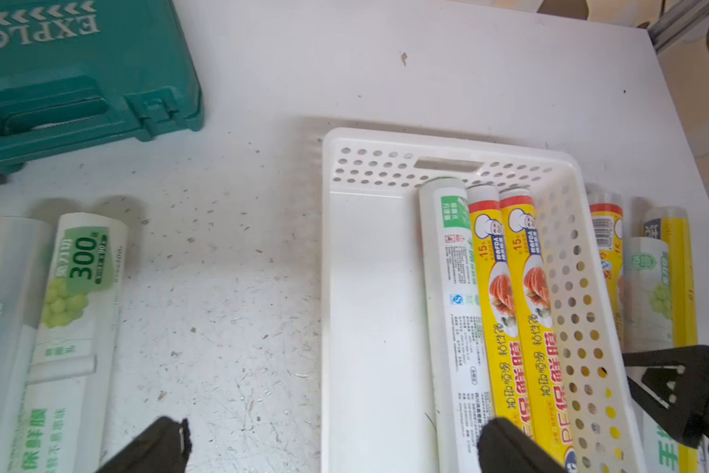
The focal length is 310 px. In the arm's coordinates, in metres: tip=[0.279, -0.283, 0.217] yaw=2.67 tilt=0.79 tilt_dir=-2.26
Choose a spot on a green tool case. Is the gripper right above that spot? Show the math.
Green tool case: at (31, 68)
Spot straight below the gripper: (287, 384)
Gap right in the image ≈ -0.223 m
Gap up in the image ≈ 0.237 m
Image right, in the arm's axes = (cos(yaw), sin(yaw)) = (cos(2.67), sin(2.67)) = (-0.891, 0.454)
Image up, in the arm's axes = (-sin(yaw), cos(yaw)) = (-0.454, -0.891)
Move = gap right · image right + gap up · image up = -0.223 · (-0.891, 0.454) + 0.237 · (-0.454, -0.891) = (0.091, -0.312) m
New position = tip + move = (0.279, -0.283) + (0.091, -0.312) = (0.370, -0.595) m
Length of the move = √(0.091² + (-0.312)²) = 0.325 m
Lined up (within 0.02 m)? 0.325 ≥ 0.02, so no
